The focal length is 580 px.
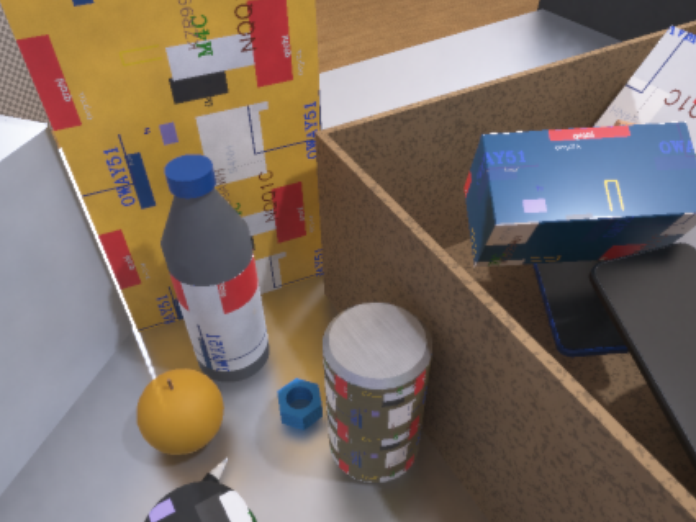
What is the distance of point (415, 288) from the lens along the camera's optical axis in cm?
36.2

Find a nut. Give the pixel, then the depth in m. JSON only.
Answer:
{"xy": [300, 393], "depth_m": 0.448}

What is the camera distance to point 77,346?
0.443 m

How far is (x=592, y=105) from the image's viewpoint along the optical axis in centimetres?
55.4

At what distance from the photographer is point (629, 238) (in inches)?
14.58

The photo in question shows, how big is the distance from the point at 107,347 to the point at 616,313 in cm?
38.9

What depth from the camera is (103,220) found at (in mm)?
423

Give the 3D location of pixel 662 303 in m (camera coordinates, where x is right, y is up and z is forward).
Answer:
(0.186, -0.025, 0.341)

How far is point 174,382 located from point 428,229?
10.70 inches

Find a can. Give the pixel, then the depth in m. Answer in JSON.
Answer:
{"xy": [375, 388], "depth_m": 0.320}

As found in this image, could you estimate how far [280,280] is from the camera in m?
0.538

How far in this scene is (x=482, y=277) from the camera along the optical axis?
21.54 inches

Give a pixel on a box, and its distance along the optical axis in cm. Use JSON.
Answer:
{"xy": [180, 87], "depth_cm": 38.6}

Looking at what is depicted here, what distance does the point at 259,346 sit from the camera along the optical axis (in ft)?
1.507

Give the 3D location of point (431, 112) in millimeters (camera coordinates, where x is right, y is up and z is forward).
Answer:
(66, 117, 459)
